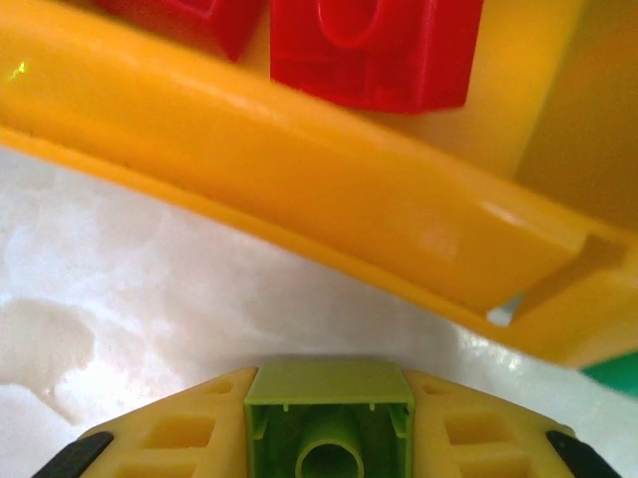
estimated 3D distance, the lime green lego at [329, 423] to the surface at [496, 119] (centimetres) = 7.5
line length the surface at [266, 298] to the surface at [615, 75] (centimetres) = 8.2
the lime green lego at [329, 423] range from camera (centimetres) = 7.8
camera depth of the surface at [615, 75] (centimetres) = 6.6
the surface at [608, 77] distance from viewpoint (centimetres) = 6.8
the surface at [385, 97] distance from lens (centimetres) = 6.1
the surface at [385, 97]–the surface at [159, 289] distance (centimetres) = 7.0
